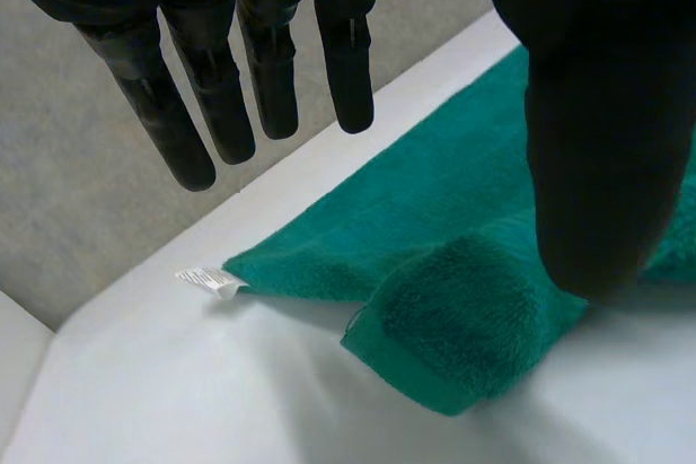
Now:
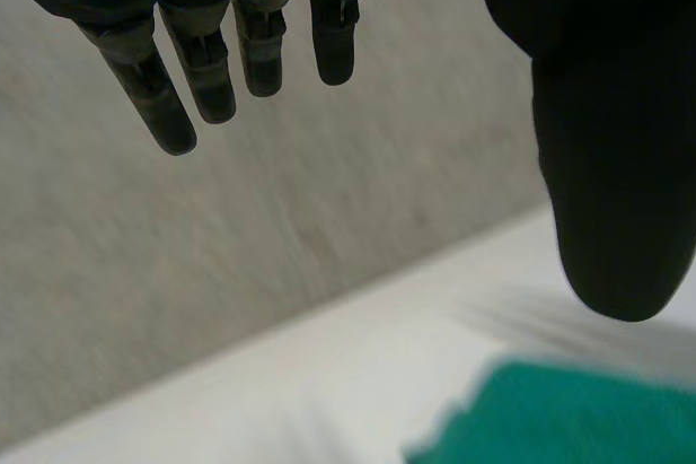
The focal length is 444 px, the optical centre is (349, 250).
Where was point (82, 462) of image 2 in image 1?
[201, 251]
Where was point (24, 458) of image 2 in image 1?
[148, 267]
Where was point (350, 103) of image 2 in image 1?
out of view
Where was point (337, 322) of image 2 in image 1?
[389, 99]
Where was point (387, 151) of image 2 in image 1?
out of view
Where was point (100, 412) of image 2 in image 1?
[196, 225]
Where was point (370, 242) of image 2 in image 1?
[403, 17]
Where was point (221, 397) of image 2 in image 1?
[303, 178]
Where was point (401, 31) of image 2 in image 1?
out of view
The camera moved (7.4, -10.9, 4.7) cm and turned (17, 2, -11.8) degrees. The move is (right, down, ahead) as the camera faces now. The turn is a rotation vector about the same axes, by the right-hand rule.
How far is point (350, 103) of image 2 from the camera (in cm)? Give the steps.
Same point in image 1: out of view, so can't triangulate
Depth ≈ 66.0 cm
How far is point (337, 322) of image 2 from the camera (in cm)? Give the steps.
Same point in image 1: (389, 99)
Lens distortion: small
With the camera's turn undone = (389, 99) rotated by (-17, -2, 11.8) degrees = (387, 245)
Disparity in y = 245 − 322 = -77 px
Pixels from centre = 245 − 250 = -5 px
Depth = (focal length × move down − pixels from centre × move ahead) / disparity = (444 × (-10.9) − (-5) × 4.7) / (-77) = (-4839.6 − (-23.5)) / (-77) = -4816.1 / (-77) = 62.5 cm
